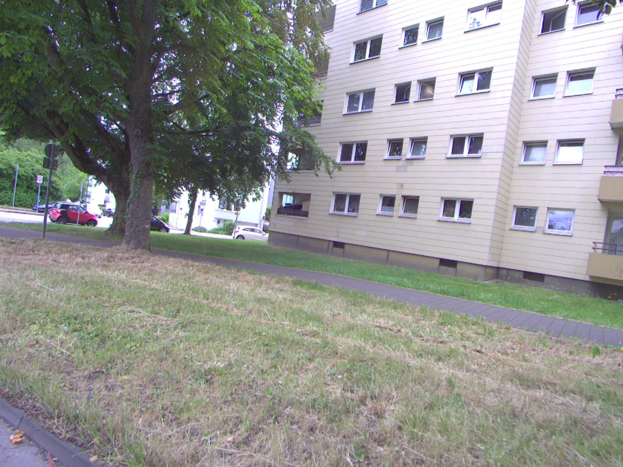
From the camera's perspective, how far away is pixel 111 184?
17148 millimetres

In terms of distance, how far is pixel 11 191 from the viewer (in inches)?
1585

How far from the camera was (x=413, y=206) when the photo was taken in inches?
707

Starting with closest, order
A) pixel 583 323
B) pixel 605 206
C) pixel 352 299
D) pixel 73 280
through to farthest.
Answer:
pixel 73 280, pixel 352 299, pixel 583 323, pixel 605 206

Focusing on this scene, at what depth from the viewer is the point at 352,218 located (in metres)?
20.0

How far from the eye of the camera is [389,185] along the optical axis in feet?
61.0

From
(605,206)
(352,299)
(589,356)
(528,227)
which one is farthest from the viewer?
(528,227)

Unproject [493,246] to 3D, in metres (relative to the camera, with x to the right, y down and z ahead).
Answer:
(7.37, 0.53, 15.36)

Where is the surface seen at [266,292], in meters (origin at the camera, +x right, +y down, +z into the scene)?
(-0.81, 1.03, 6.86)

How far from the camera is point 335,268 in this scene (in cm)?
1336

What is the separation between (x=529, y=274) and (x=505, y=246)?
142 centimetres

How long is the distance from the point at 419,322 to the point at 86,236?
1538cm

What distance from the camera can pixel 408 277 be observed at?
46.0 feet

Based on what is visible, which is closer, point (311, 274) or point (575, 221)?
point (311, 274)

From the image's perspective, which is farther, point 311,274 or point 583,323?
point 311,274

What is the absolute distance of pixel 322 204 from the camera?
21.5 meters

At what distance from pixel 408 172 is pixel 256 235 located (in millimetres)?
19120

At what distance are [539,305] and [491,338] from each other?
508 cm

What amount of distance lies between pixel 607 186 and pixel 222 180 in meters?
18.5

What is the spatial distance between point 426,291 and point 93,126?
15069 millimetres

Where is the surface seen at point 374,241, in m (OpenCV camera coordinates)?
(3.13, 0.40, 18.87)

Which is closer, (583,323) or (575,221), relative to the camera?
(583,323)

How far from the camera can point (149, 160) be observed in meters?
9.38
